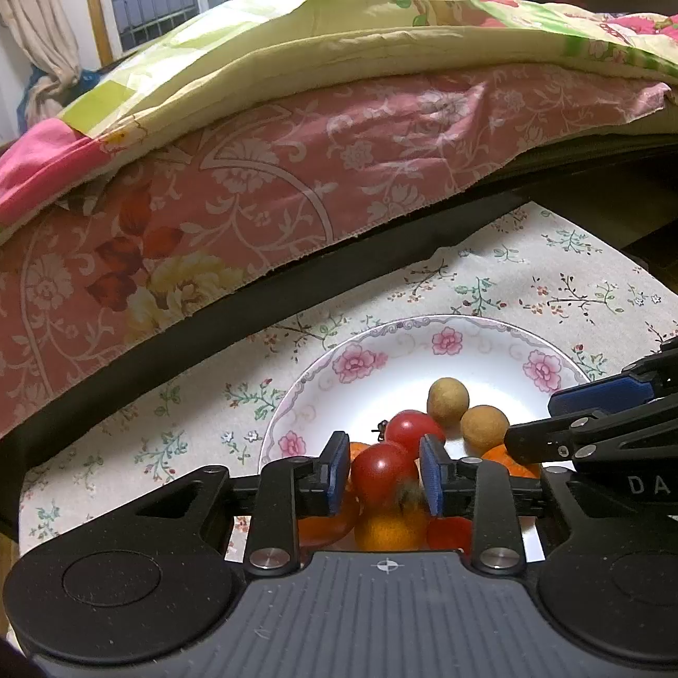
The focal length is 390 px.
[request] Not the length, the width: how wide is the red tomato @ x=383, y=464?
[reply] Probably around 2.4 centimeters.
